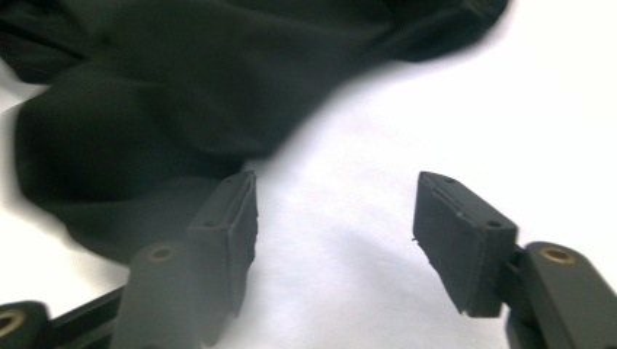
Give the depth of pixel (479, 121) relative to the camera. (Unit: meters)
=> 0.171 m
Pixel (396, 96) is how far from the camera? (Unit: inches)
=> 7.2 in
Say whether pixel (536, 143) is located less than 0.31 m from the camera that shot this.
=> Yes
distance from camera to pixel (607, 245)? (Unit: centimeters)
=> 13.0 cm
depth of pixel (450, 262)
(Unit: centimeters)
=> 7.9 cm
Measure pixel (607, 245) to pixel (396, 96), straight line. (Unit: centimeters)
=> 11.7 cm
